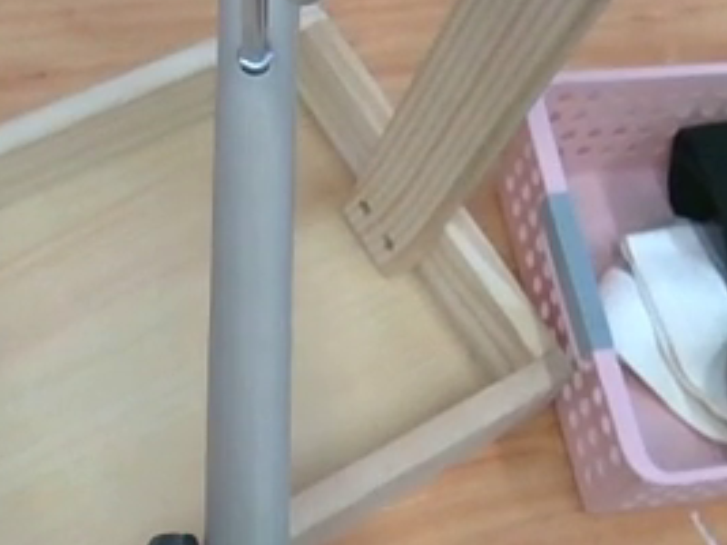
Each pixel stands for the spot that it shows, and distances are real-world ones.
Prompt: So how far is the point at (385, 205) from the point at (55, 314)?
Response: 16.7 centimetres

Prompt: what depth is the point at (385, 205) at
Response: 57.7 centimetres

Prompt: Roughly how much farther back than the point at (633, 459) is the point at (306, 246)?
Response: 9.9 centimetres

